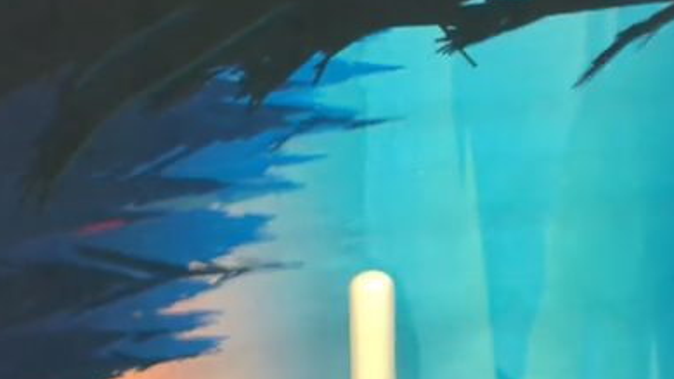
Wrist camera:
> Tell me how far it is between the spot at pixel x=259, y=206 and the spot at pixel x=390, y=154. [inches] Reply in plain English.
Estimated: 2.0 inches.
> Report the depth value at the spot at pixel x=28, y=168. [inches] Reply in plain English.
Somewhere near 11.0 inches.
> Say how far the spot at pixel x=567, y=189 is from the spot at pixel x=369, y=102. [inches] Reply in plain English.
Roughly 3.2 inches.
